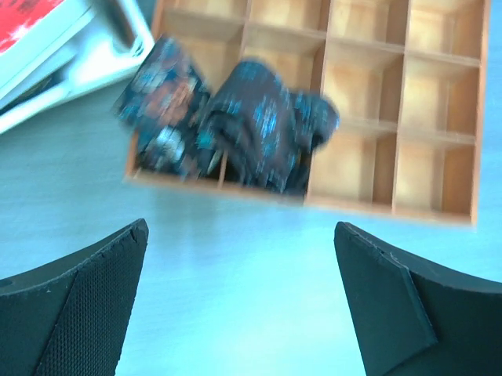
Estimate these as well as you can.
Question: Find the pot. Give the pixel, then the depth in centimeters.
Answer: Not in frame

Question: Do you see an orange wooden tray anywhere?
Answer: Yes

